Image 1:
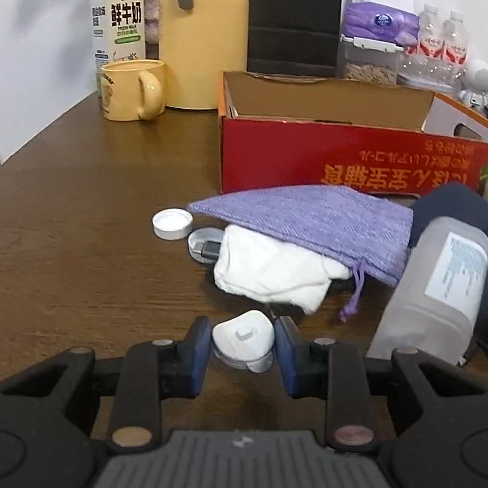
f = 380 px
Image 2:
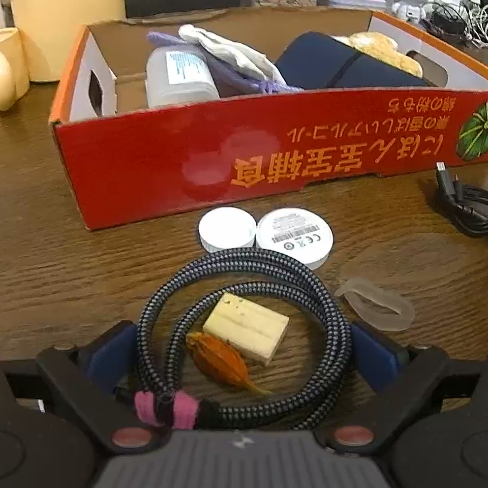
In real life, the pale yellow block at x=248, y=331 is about 3 centimetres long.
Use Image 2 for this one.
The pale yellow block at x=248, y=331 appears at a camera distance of 15 centimetres.
